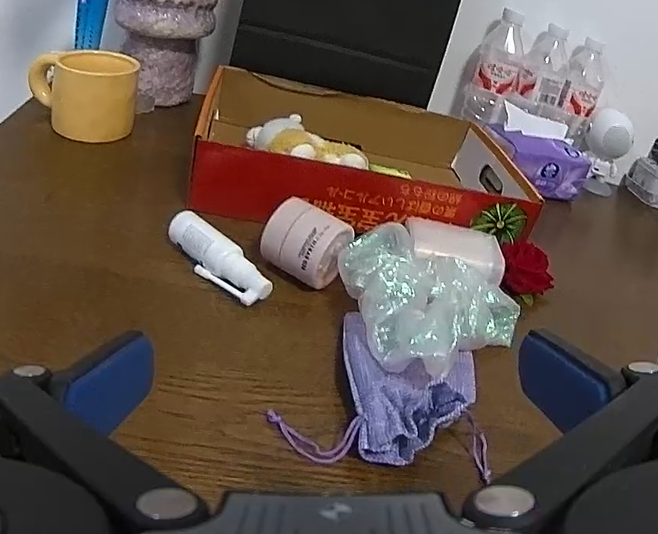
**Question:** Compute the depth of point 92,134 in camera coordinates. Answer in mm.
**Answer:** 549mm.

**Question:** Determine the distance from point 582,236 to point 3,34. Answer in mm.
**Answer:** 855mm.

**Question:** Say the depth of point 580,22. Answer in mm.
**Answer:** 755mm.

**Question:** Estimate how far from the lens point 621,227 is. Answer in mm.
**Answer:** 731mm.

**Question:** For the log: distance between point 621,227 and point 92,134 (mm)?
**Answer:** 684mm.

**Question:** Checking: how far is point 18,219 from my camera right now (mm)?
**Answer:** 413mm.

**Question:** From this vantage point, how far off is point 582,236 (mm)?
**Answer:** 665mm.

